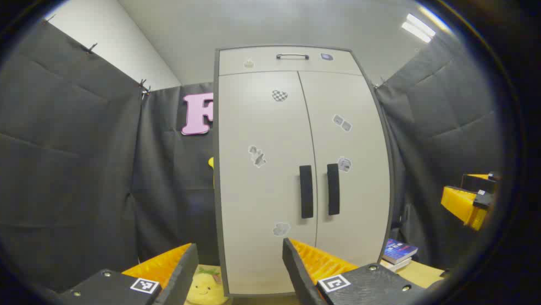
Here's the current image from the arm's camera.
Is point [260, 56] nearer to the point the photo was taken from than the shoe cabinet located at [305, 175]?
Nope.
Is point [101, 140] nearer to the point the photo was taken from than point [135, 195]?
Yep.
Is point [228, 129] nearer to the point the photo was taken from than point [106, 69]?
Yep.
For this image, determine the depth of point [352, 234].
About 45.3 centimetres.
